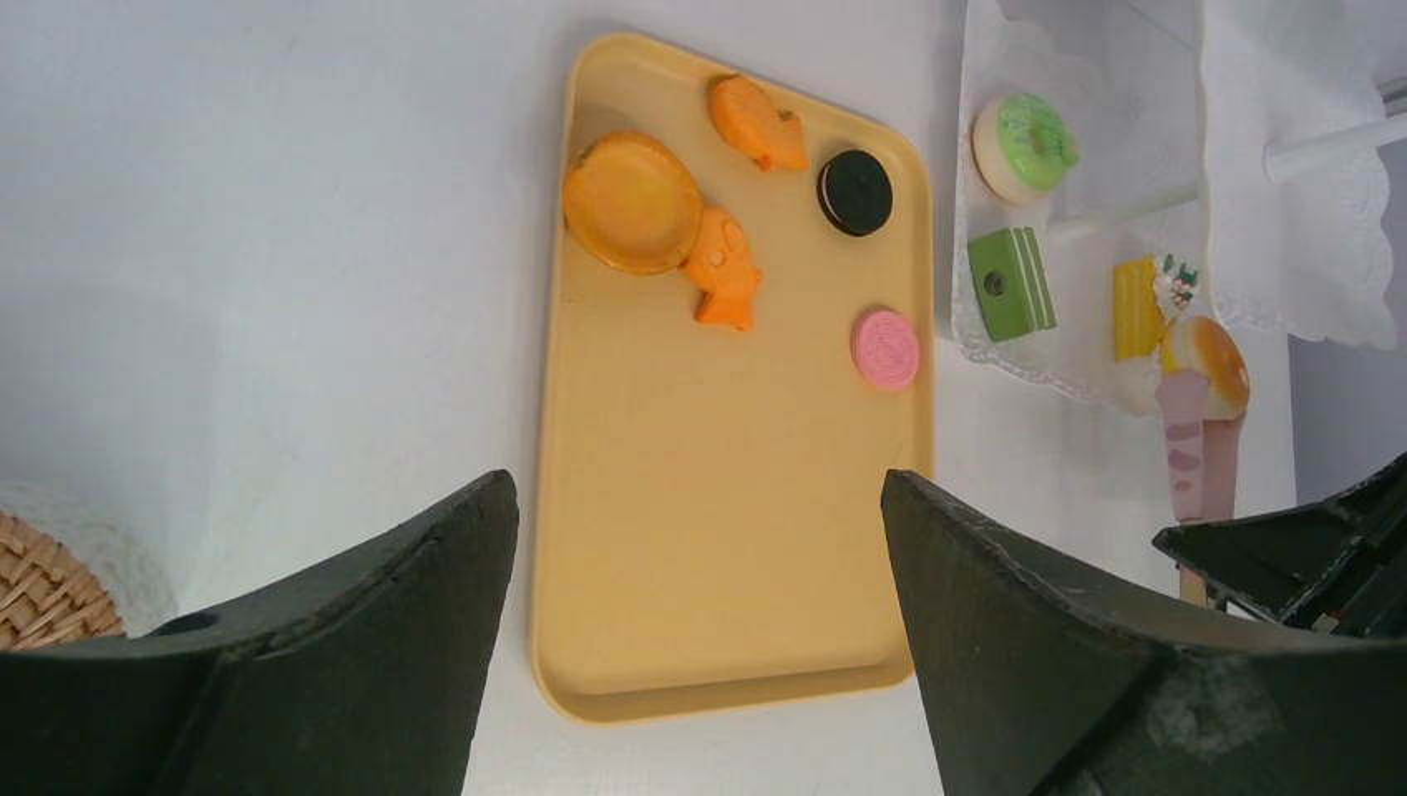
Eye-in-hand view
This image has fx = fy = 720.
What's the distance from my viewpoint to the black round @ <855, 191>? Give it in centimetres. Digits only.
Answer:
39.1
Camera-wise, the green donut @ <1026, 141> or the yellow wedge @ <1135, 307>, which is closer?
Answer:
green donut
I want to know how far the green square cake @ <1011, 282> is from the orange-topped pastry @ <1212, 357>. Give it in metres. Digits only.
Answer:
0.151
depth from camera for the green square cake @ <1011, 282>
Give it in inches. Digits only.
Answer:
16.8
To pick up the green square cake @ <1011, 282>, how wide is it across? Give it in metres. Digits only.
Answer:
0.041
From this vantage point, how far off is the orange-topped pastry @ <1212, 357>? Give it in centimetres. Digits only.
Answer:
45.3
